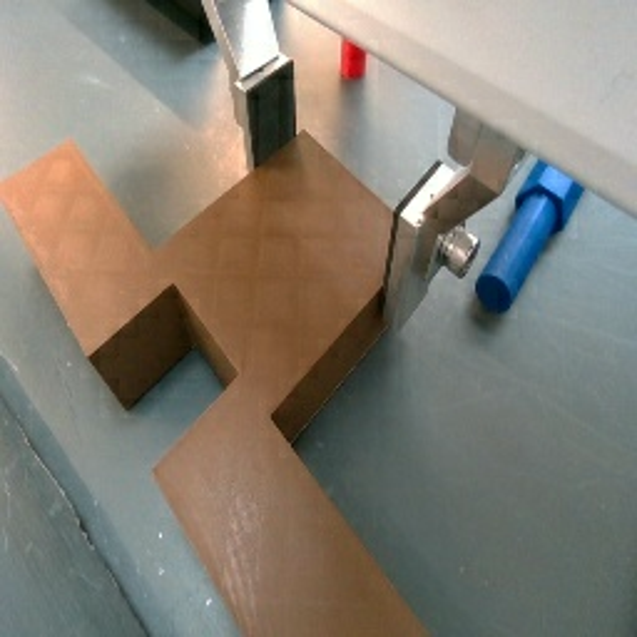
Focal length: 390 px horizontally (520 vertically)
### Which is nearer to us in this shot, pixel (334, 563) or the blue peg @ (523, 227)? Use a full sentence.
For pixel (334, 563) versus the blue peg @ (523, 227), closer to the camera is pixel (334, 563).

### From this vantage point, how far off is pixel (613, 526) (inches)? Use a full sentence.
Pixel (613, 526) has a depth from the camera of 5.0 in.

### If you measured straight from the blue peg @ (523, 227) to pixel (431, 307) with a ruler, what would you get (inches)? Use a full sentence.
From the blue peg @ (523, 227) to pixel (431, 307) it is 1.8 in.

